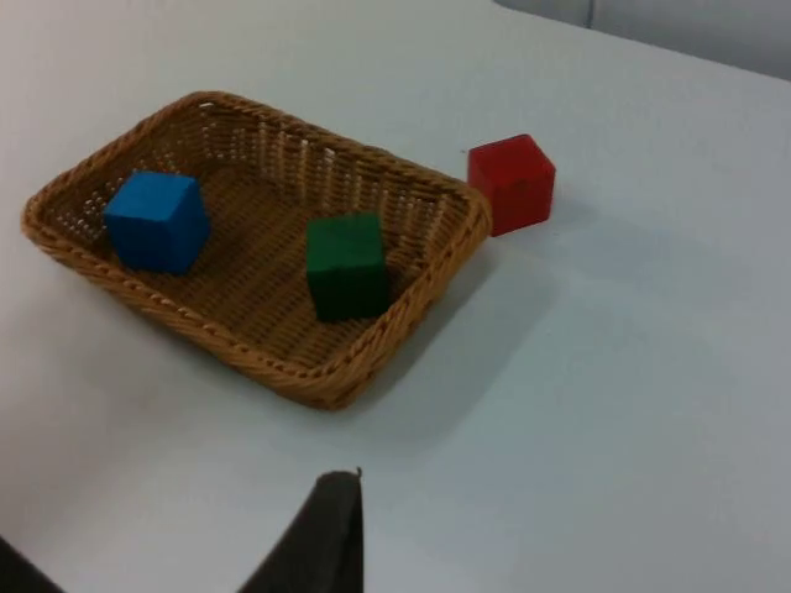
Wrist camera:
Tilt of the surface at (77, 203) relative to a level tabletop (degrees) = 73 deg
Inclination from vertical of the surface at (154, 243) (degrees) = 2 deg
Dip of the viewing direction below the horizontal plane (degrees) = 47 deg
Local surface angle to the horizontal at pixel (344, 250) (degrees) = 1 deg
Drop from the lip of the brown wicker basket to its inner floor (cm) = 5 cm
